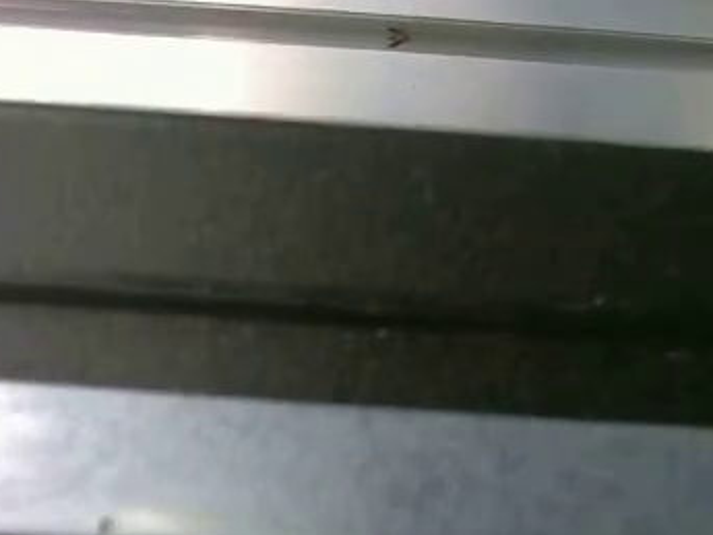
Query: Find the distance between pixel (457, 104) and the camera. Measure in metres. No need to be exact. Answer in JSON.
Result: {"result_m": 0.21}
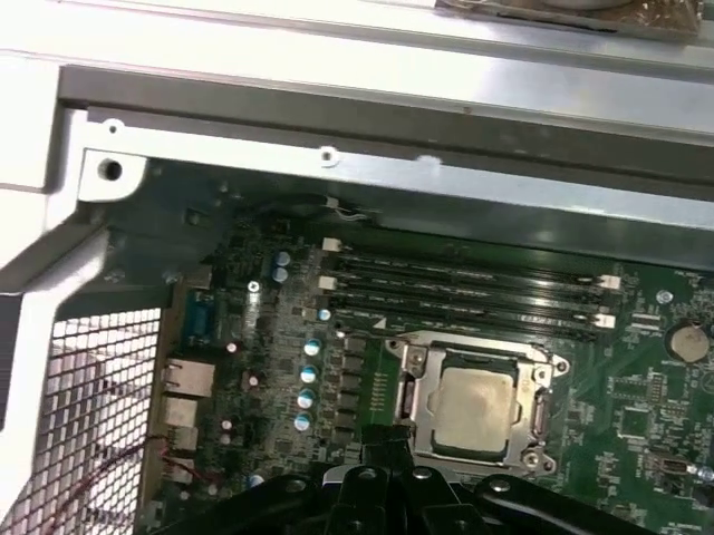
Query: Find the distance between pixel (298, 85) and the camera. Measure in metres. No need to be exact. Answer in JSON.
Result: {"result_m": 0.28}
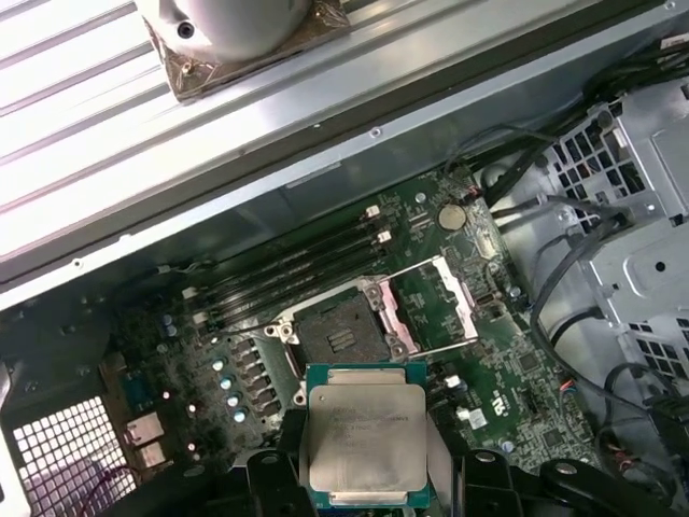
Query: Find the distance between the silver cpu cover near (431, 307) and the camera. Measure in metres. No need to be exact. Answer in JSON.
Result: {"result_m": 0.32}
